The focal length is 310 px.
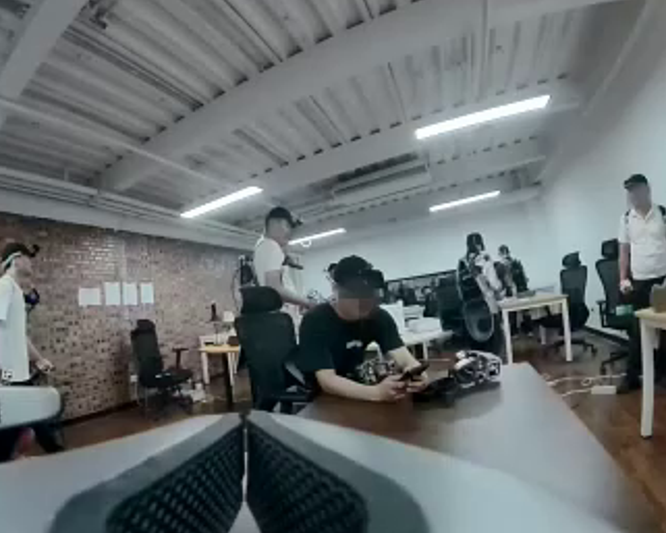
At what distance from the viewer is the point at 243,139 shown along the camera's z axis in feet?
10.715

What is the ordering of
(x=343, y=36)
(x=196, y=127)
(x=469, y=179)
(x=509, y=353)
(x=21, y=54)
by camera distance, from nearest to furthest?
(x=21, y=54) → (x=343, y=36) → (x=196, y=127) → (x=509, y=353) → (x=469, y=179)

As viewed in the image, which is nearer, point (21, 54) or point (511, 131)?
point (21, 54)

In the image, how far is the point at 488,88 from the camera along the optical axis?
3077mm

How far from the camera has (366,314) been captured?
1.302 meters

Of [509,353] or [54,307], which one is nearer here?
[54,307]

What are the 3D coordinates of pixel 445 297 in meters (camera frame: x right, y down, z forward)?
(1.888, 0.515, 5.369)

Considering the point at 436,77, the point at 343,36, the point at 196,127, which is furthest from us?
the point at 436,77

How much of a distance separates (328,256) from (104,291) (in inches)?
149.95

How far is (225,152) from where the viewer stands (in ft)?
11.328

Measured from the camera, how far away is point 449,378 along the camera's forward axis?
3.570 ft

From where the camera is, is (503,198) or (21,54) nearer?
(21,54)

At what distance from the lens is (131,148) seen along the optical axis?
2.106 m

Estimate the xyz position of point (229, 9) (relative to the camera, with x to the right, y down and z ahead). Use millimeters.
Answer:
(-562, -1671, 1590)

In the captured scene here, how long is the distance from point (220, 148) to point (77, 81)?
1.775 meters

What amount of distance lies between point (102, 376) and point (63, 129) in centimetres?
286.6

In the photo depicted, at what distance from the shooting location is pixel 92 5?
1149mm

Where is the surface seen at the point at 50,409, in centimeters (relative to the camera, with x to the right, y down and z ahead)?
(-18.0, 10.0, 14.2)

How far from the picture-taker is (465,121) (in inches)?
100.24

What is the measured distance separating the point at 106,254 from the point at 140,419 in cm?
214.4

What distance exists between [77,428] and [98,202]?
2700 mm

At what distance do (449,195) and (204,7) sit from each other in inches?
180.59

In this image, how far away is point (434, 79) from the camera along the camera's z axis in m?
2.861
